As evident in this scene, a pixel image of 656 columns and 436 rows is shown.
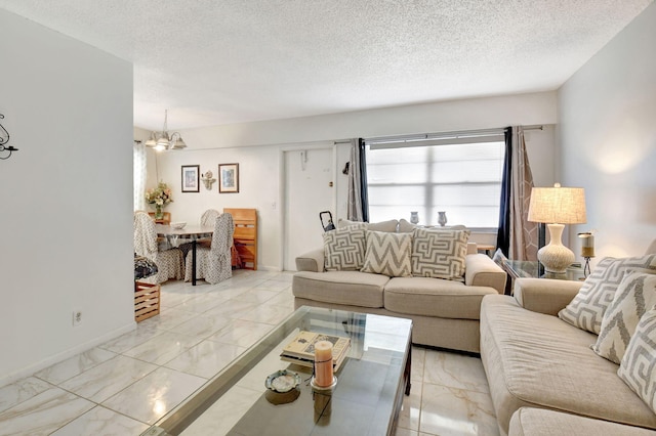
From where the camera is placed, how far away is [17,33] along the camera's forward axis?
6.54ft

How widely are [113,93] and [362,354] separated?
9.30 ft

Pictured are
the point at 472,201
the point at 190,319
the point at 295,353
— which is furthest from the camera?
the point at 472,201

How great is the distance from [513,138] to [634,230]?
1.81 metres

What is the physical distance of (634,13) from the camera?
206cm

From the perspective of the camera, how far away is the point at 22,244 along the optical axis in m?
2.01

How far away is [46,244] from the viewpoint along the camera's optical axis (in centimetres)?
214

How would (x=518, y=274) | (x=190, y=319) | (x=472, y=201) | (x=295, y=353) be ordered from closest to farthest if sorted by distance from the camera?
(x=295, y=353)
(x=518, y=274)
(x=190, y=319)
(x=472, y=201)

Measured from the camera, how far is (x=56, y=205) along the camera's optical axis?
2.20 metres

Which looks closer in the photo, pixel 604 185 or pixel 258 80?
pixel 604 185

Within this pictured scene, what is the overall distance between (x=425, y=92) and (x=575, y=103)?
1.45m

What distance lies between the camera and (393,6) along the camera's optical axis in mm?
1977

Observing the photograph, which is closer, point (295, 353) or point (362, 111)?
point (295, 353)

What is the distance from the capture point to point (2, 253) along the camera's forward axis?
75.7 inches

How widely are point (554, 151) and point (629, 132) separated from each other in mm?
1496

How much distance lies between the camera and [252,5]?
77.4 inches

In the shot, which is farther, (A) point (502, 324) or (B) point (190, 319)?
(B) point (190, 319)

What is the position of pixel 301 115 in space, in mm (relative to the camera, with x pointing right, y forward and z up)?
(-387, 4504, 1525)

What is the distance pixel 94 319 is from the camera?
2430 millimetres

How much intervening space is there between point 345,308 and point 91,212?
2191mm

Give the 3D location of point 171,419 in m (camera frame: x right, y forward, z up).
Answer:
(-0.53, 1.03, -0.68)

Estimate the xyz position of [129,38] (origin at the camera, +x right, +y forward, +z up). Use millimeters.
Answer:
(-1537, 2357, 1394)

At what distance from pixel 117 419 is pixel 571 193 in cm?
317
